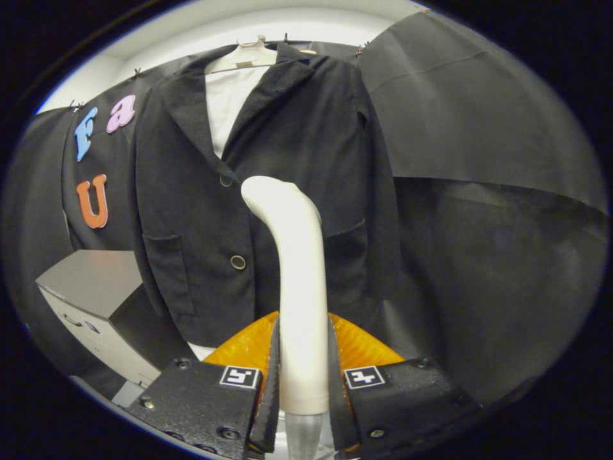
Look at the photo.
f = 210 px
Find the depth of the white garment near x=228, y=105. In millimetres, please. Estimated at 239 millimetres.
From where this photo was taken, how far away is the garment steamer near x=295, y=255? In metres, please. Approximately 0.134 metres.
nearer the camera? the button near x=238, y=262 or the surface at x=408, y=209 The button near x=238, y=262 is nearer.
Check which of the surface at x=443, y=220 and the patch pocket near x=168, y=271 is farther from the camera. The more distant is the surface at x=443, y=220.
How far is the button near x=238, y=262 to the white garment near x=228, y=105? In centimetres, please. Around 27.0 centimetres, point to point.
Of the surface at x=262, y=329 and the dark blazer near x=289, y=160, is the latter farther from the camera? yes
